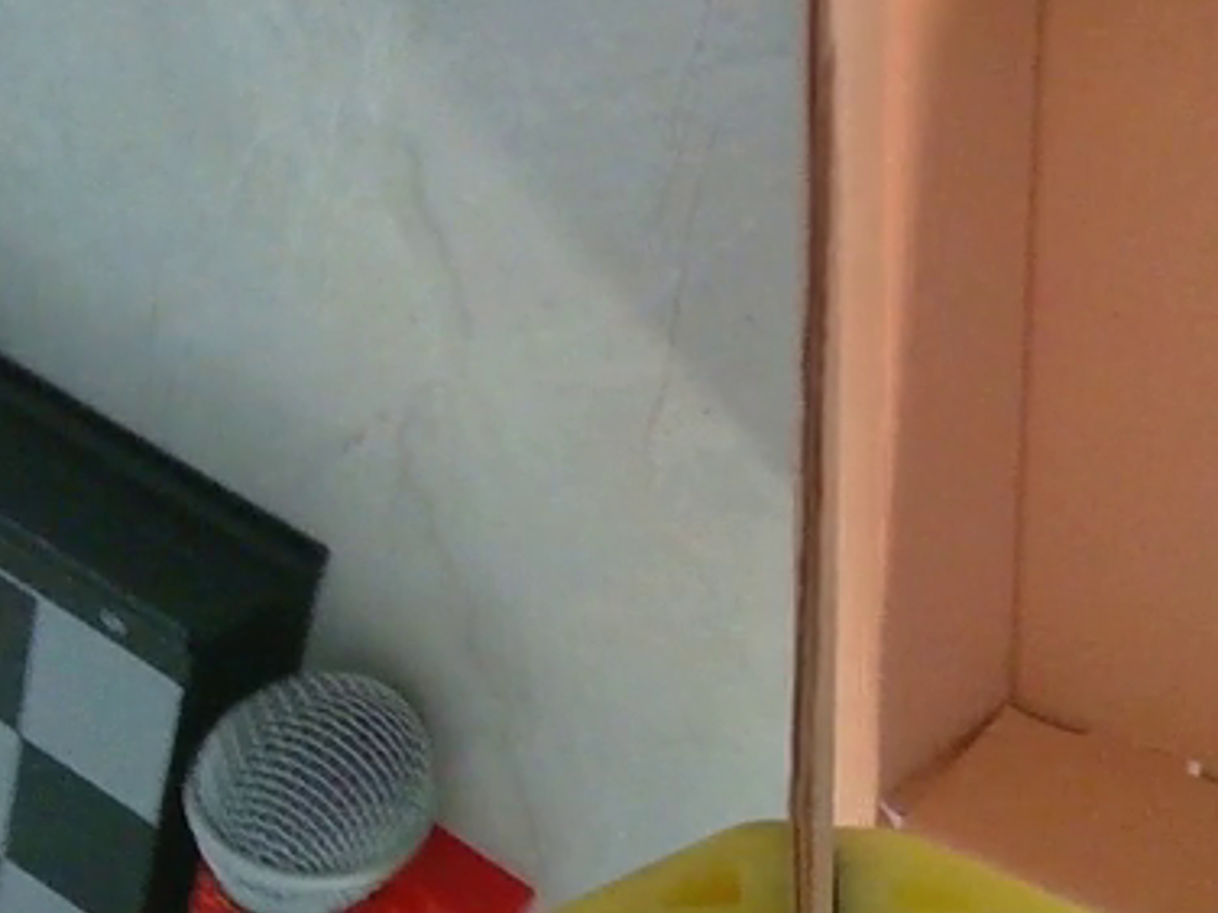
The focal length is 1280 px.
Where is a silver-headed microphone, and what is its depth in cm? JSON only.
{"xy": [309, 791], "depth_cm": 26.1}
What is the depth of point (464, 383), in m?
0.27
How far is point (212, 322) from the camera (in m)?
0.29
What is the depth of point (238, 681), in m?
0.28
